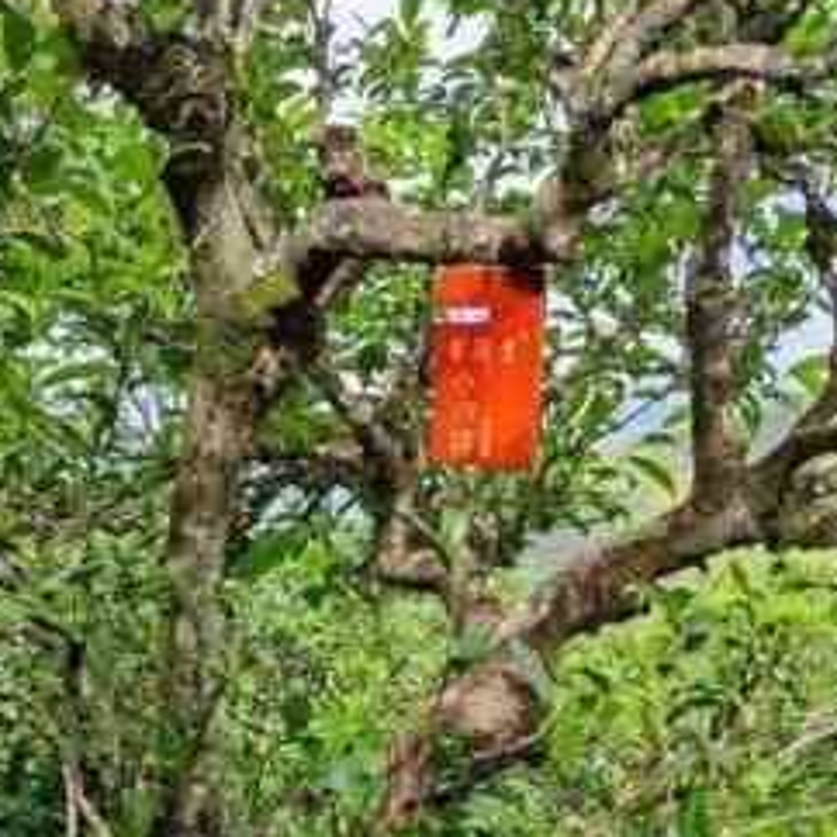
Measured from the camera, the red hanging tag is 186 cm away.
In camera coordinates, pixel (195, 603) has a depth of 195 cm.
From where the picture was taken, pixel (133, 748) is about 193 cm away.
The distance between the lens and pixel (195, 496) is 196 cm.
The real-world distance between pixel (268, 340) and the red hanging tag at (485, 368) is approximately 18 cm.
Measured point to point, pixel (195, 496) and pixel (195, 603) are 9 cm apart.
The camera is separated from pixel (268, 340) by 193 cm.
